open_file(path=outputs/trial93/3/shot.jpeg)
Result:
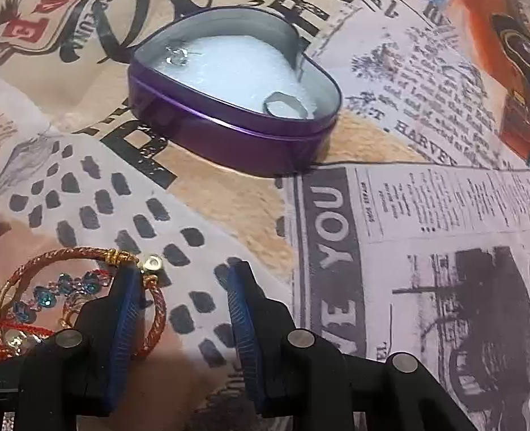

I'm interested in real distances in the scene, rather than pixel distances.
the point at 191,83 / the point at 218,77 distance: 0.6 inches
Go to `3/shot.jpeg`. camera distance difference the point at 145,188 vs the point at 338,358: 2.5 inches
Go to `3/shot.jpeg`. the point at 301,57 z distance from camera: 6.9 inches
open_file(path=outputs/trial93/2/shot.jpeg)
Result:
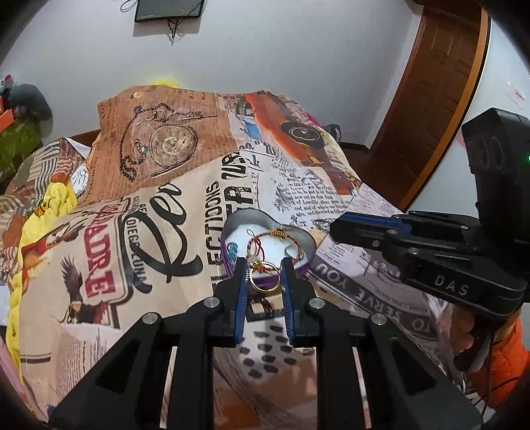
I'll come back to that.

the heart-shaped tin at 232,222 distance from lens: 8.8 inches
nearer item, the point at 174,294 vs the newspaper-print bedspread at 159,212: the point at 174,294
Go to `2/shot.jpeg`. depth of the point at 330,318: 2.7 inches
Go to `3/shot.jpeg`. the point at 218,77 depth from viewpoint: 6.4 inches
